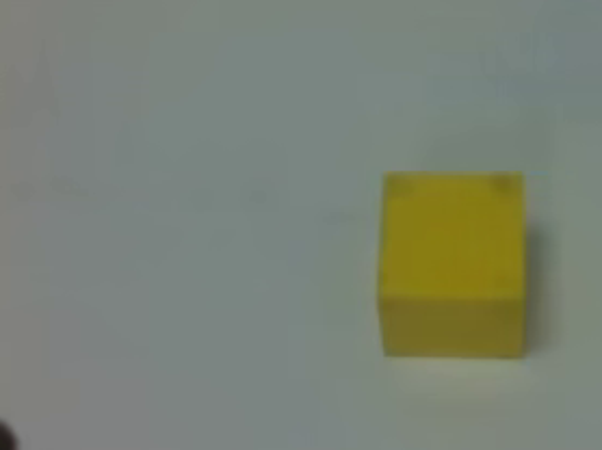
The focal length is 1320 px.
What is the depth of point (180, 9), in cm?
45.9
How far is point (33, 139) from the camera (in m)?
0.43
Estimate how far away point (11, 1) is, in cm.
46.2
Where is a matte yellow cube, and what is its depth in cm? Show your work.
Position in the image: (453, 245)
Edge pixels: (452, 174), (452, 355)
Apparent size = 355 − 174 = 181 px
True size ≈ 5.2 cm
Depth = focal length × true size ÷ apparent size = 1320 × 5.2 ÷ 181 = 37.9 cm
